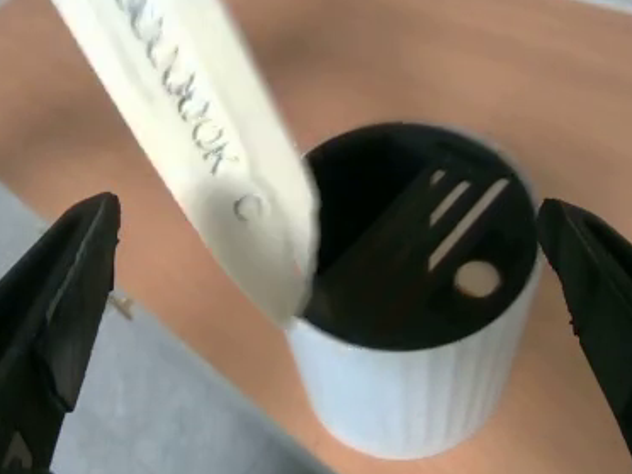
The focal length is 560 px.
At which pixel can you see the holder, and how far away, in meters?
[411,321], 0.263 meters

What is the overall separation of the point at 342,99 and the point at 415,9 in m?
0.188

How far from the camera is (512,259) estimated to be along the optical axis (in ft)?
0.885

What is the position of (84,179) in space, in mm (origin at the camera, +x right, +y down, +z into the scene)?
(-274, -68, 637)

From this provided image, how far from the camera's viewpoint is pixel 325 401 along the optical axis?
0.368m

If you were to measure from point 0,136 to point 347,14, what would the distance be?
0.491m

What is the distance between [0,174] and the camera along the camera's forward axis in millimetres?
663

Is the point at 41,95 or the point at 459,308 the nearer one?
the point at 459,308

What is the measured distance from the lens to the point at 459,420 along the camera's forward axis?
0.356 m

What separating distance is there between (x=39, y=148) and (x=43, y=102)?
9.2 cm

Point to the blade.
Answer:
(182, 109)

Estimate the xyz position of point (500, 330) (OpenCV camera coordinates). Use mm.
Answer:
(87, 44, 269)

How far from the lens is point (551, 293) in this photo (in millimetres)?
475

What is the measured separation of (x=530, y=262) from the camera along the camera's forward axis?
0.266 metres

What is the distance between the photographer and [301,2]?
77.8 centimetres

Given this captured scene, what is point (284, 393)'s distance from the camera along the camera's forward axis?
46.0cm

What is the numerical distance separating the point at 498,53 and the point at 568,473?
0.461 meters

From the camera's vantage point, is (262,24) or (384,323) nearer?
(384,323)

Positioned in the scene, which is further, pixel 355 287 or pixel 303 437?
pixel 303 437
